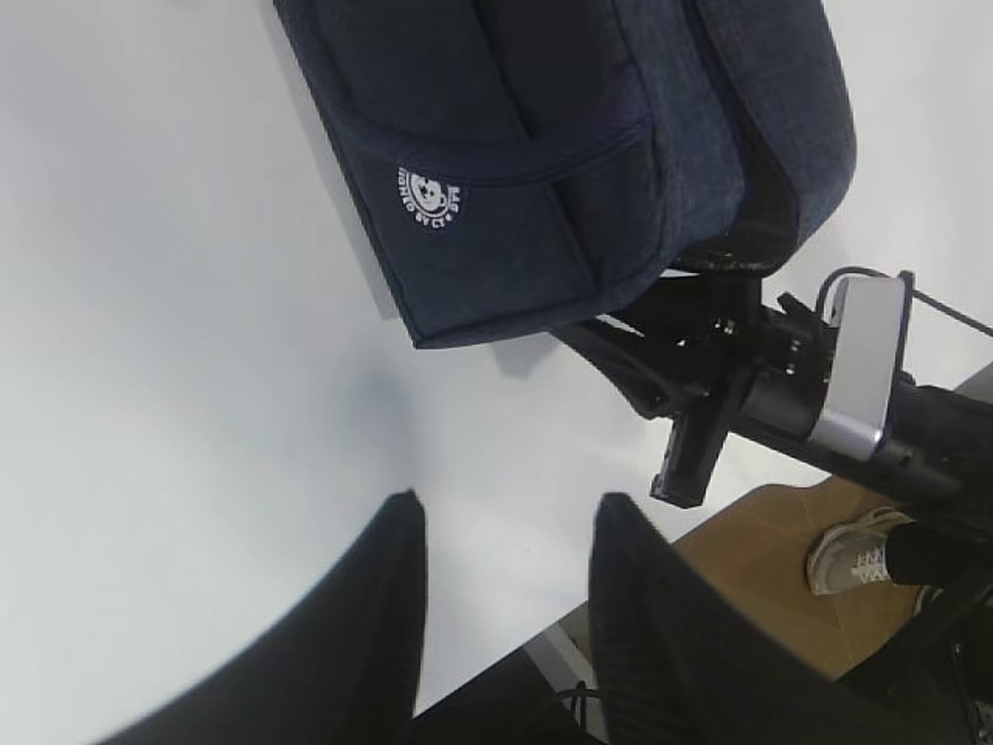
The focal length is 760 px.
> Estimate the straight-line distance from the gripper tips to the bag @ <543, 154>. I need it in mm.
About 171 millimetres.
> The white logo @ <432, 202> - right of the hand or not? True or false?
False.
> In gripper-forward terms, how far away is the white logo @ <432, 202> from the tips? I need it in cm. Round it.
About 22 centimetres.
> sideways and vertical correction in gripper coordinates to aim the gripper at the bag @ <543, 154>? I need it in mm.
12 millimetres to the right, 44 millimetres up.
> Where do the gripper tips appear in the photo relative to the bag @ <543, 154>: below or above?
Below.
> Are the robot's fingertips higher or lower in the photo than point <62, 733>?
Higher.
